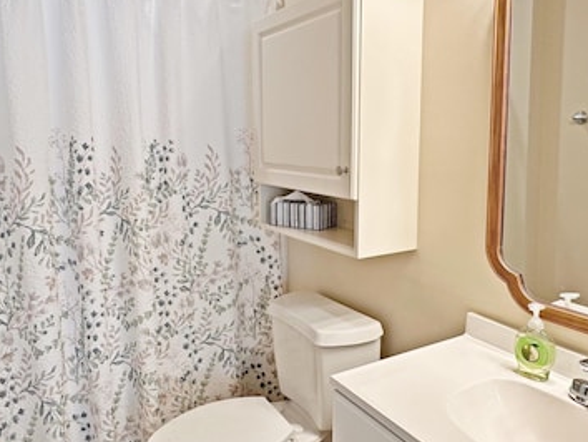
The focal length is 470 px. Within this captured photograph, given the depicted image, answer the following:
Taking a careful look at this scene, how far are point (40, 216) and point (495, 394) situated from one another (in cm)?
151

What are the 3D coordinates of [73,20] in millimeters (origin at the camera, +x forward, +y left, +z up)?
(1616, 780, 713)

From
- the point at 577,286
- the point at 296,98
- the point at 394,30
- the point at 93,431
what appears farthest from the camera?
the point at 93,431

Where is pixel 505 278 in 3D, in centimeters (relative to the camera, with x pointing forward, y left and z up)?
(120, -53, -14)

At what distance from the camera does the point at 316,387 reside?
1.57 metres

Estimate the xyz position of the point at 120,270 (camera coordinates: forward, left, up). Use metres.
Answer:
(1.83, 0.67, -0.18)

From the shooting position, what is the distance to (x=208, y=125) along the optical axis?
191 cm

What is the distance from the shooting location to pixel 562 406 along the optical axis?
1.00m

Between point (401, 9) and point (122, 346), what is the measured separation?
1.56 meters

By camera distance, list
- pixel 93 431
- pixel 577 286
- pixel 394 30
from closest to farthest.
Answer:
pixel 577 286 < pixel 394 30 < pixel 93 431

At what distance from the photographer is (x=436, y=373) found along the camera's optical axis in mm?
1118

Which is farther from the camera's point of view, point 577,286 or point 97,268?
point 97,268

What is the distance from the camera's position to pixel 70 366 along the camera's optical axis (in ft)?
5.87

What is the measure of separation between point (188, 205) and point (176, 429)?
0.81 m

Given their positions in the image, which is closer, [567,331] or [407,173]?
[567,331]

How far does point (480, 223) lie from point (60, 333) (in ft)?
4.87

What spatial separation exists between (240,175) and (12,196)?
0.84 m

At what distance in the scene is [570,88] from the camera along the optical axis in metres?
1.05

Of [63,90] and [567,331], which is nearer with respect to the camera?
[567,331]

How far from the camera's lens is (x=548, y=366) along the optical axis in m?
1.06

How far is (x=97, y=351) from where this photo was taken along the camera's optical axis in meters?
1.79

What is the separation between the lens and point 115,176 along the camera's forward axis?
5.78 feet

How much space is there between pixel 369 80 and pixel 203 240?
3.30ft
